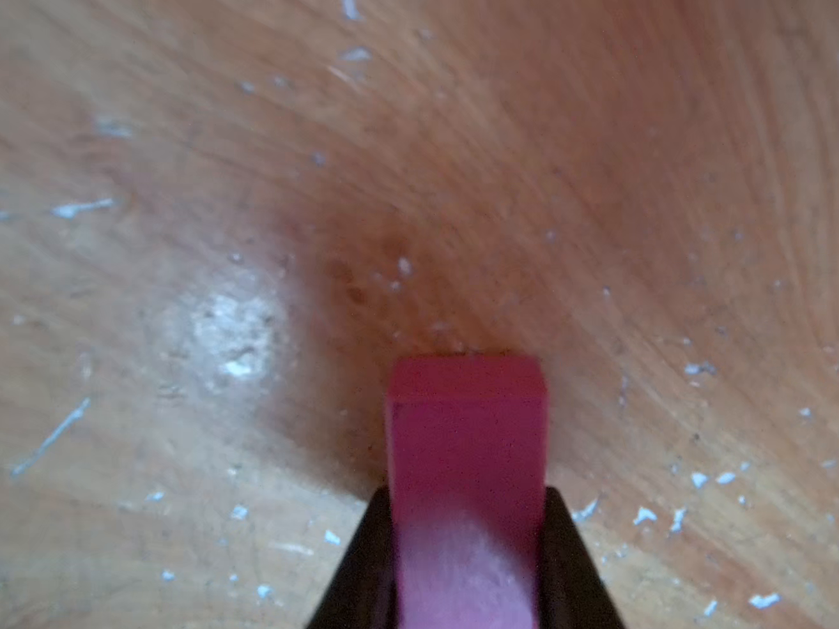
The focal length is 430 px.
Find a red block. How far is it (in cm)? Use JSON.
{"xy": [465, 405], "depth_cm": 7.4}
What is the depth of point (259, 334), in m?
0.08
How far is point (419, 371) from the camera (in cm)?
8.2
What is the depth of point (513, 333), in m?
0.09
